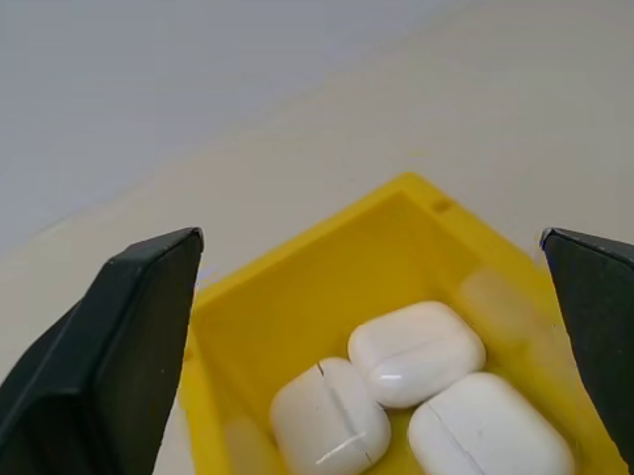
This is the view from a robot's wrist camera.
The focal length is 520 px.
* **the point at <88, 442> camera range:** 6.2 centimeters
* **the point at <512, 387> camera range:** 18.8 centimeters
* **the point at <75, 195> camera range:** 51.8 centimeters
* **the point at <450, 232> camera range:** 17.5 centimeters
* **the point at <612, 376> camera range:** 8.0 centimeters
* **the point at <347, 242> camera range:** 21.5 centimeters
